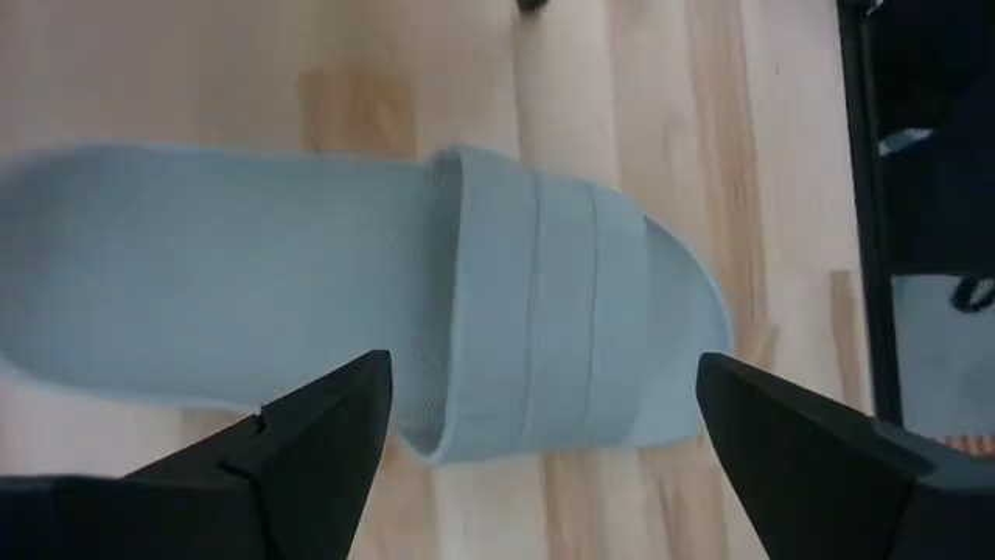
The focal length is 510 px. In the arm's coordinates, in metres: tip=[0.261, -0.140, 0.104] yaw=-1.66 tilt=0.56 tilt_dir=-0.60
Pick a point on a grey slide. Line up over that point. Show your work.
Grey slide: at (212, 271)
Where the gripper would land: (494, 367)
Offset right in the image ≈ -0.087 m
Offset up in the image ≈ 0.031 m
Image right, in the arm's axes = (cos(yaw), sin(yaw)) = (cos(-1.66), sin(-1.66)) = (-0.089, -0.996)
Image up, in the arm's axes = (-sin(yaw), cos(yaw)) = (0.996, -0.089)
Move = offset right * image right + offset up * image up = -0.087 * (-0.089, -0.996) + 0.031 * (0.996, -0.089) = (0.039, 0.084) m
New position = tip + move = (0.261, -0.140) + (0.039, 0.084) = (0.300, -0.056) m
Distance to move = sqrt(0.039^2 + 0.084^2) = 0.093 m
Already lined up (within 0.02 m)? 0.093 >= 0.02, so no
